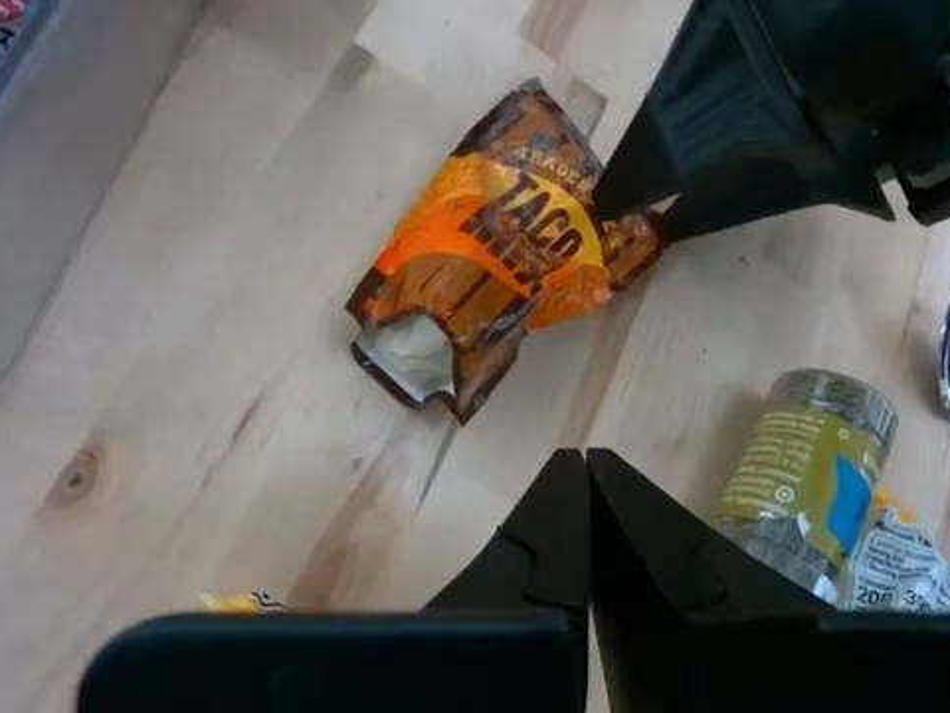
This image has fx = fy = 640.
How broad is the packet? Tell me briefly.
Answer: To fit around the packet, the fingers should spread 56 mm.
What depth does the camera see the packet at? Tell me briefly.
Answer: Seen from the camera, the packet lies at a depth of 186 mm.
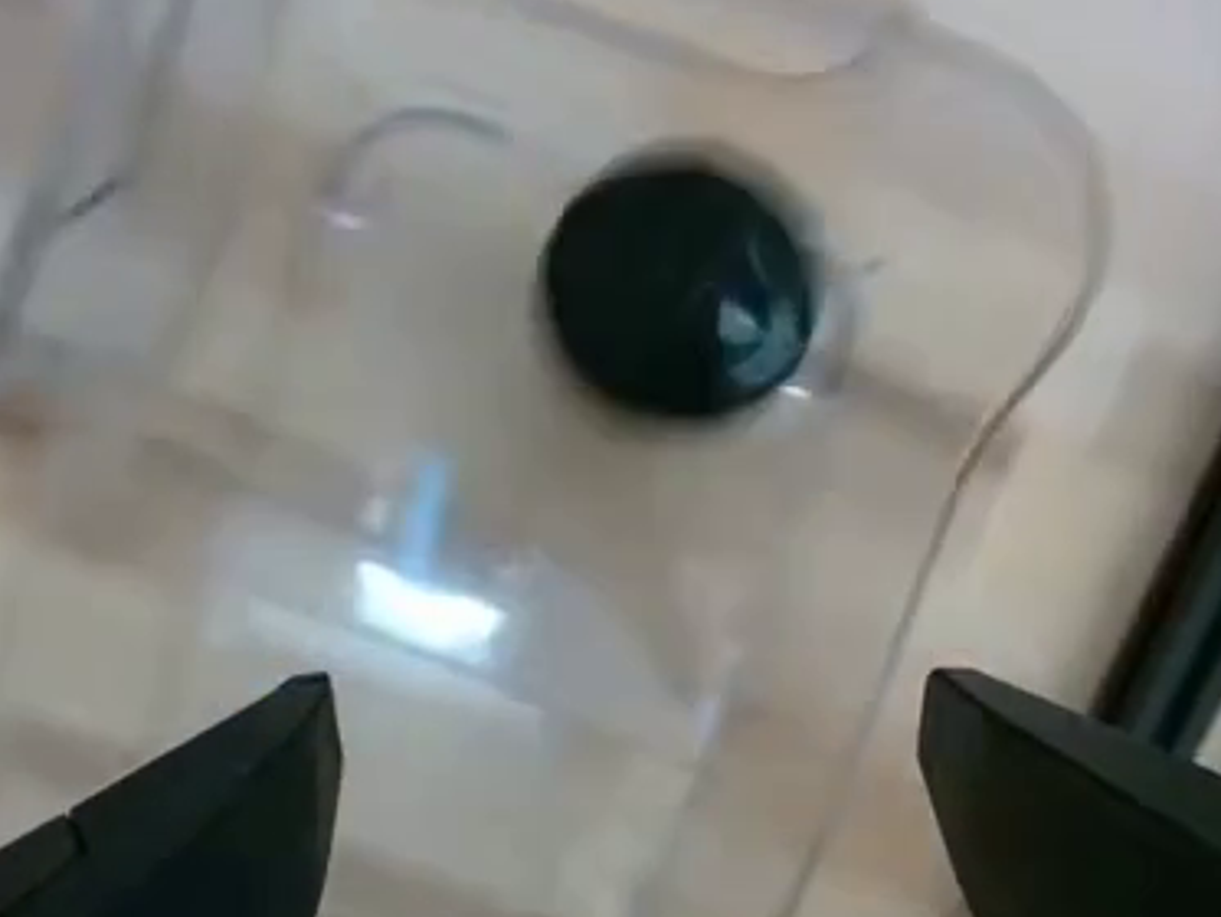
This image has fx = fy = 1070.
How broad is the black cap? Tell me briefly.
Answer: To fit around the black cap, the fingers should spread 46 mm.
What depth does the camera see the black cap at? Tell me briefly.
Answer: Seen from the camera, the black cap lies at a depth of 168 mm.
